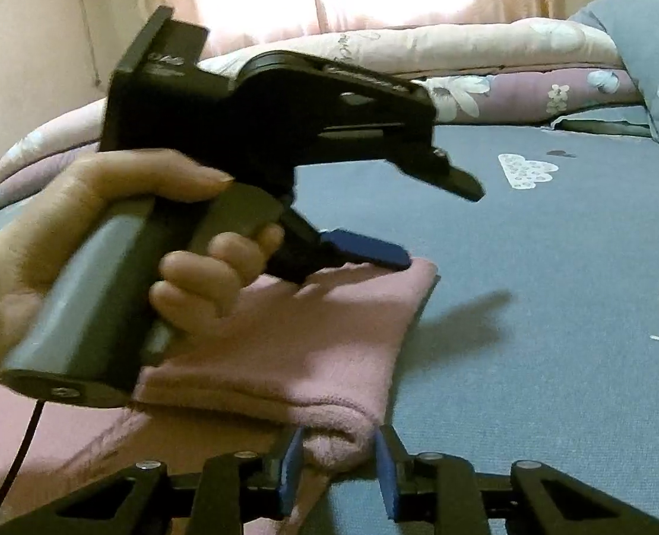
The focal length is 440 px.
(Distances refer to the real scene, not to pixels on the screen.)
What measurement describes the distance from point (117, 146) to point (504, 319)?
0.21 m

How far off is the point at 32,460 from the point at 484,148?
59.4 cm

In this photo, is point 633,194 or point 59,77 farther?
point 59,77

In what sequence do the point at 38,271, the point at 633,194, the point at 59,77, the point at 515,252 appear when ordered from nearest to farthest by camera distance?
the point at 38,271, the point at 515,252, the point at 633,194, the point at 59,77

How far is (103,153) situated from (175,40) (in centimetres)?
6.9

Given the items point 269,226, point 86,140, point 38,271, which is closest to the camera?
point 38,271

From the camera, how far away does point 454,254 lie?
309 mm

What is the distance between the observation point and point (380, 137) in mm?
197

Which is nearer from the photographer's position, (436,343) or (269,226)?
(269,226)

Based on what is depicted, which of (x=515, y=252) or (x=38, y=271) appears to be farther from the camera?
(x=515, y=252)

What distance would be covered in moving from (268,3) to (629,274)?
2.34 meters

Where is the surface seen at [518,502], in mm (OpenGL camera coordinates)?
(39, -47, -76)

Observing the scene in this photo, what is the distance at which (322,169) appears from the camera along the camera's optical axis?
57.6cm

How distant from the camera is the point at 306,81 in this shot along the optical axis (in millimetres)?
163

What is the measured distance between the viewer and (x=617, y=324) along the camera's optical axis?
0.694 feet

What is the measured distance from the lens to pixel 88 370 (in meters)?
0.11

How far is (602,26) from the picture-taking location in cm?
68.4

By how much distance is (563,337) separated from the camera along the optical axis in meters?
0.21

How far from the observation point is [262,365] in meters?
0.19

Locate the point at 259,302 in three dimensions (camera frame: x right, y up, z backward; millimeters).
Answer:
(-39, -20, -249)

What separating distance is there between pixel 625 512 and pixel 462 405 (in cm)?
12.7

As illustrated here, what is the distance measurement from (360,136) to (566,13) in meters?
2.29

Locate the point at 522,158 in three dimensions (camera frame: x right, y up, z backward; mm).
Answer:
(238, 143, -507)
